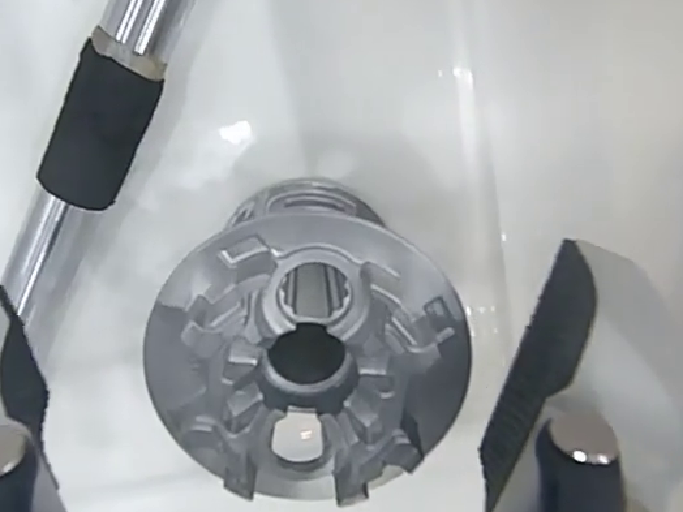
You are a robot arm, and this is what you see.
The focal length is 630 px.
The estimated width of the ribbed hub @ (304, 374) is 5.7 centimeters.
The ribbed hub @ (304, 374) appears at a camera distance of 10.9 centimeters.
